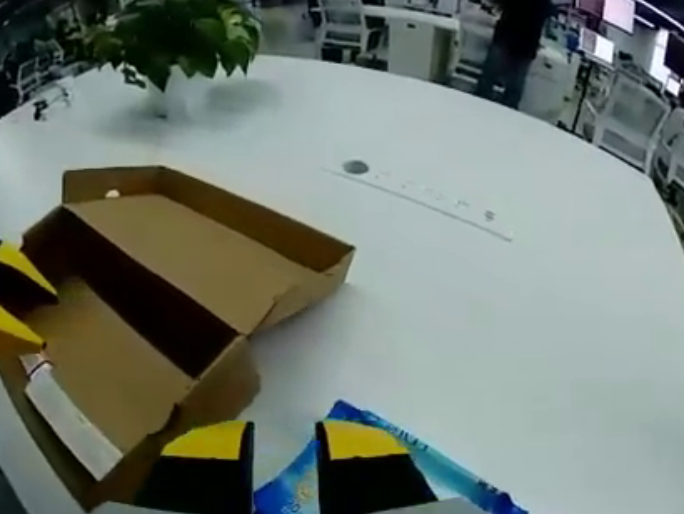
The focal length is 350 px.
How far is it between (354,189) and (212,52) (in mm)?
428

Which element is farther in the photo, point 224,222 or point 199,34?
point 199,34

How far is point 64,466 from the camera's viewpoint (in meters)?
0.14

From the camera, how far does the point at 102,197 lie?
1.165 ft

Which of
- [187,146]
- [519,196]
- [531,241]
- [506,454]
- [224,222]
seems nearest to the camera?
[506,454]

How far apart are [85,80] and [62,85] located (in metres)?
0.27

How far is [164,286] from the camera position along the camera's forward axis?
0.797ft

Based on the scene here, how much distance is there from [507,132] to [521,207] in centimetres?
31.2

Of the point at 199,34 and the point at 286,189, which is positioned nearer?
the point at 286,189

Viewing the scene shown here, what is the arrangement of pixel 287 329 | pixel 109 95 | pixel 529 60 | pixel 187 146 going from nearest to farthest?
1. pixel 287 329
2. pixel 187 146
3. pixel 109 95
4. pixel 529 60

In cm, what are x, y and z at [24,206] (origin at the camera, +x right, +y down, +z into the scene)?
(-57.6, -10.3, 44.4)

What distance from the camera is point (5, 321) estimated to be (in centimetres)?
10.6

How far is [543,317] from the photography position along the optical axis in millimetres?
346

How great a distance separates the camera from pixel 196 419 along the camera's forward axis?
0.637ft

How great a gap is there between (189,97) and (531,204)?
2.315 feet

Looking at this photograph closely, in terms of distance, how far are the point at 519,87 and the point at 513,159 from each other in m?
2.28

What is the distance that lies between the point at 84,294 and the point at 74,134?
2.042ft

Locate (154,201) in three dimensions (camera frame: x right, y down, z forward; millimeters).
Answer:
(-239, -75, 402)

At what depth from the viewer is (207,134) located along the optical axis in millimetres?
609

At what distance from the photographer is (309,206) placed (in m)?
0.45

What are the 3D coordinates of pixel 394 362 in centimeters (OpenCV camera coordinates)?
(4.9, 9.3, 30.2)

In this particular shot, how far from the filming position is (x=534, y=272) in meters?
0.39

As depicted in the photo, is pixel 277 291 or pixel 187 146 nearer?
pixel 277 291
